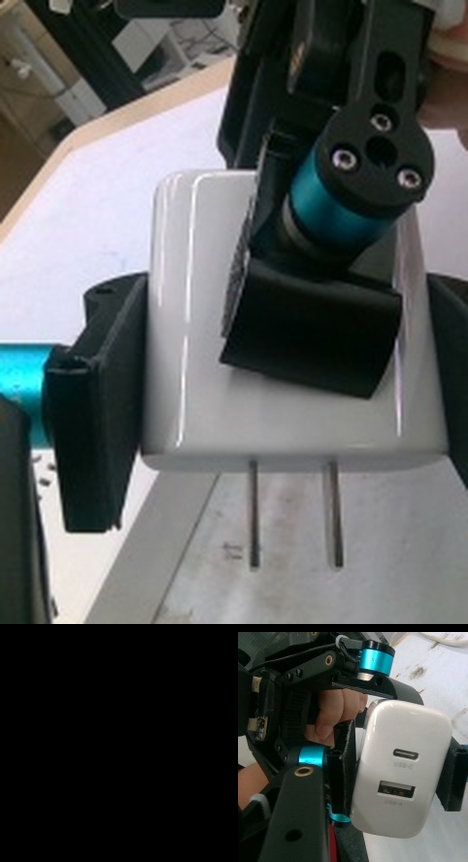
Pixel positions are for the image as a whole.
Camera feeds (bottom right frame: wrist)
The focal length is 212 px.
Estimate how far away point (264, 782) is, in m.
0.303
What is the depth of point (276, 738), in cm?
14.4
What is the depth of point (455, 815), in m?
0.163
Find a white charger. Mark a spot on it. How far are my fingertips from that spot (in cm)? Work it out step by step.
Where the fingertips would meet: pixel (390, 760), depth ≈ 11.2 cm
White charger: pixel (399, 764), depth ≈ 9.1 cm
Forward = object depth − fingertip depth = 9.1 − 11.2 = -2.1 cm
Right of the fingertips ≈ 0.2 cm
Down from the fingertips ≈ 0.0 cm
Distance = √(forward² + right² + down²) = √((-2.1)² + 0.2² + 0.0²) = 2.1 cm
